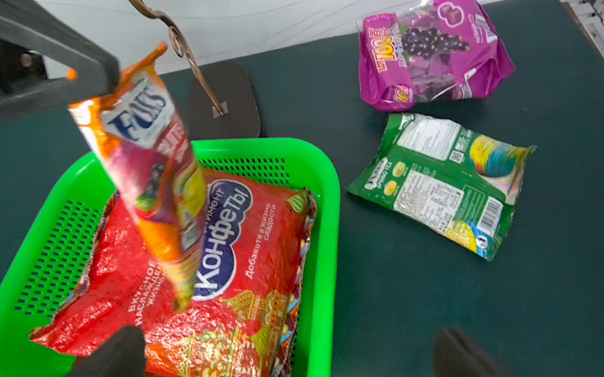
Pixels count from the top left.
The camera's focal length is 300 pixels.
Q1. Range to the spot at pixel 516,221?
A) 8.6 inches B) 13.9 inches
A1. B)

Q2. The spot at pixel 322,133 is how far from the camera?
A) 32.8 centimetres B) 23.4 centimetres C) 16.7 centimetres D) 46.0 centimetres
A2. D)

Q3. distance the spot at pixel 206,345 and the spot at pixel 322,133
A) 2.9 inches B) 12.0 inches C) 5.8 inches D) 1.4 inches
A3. B)

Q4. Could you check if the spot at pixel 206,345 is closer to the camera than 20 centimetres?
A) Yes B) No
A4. B)

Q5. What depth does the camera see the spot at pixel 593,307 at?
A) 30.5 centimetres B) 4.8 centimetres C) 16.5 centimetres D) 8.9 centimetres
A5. A)

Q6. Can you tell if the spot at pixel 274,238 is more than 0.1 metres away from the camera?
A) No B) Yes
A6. B)

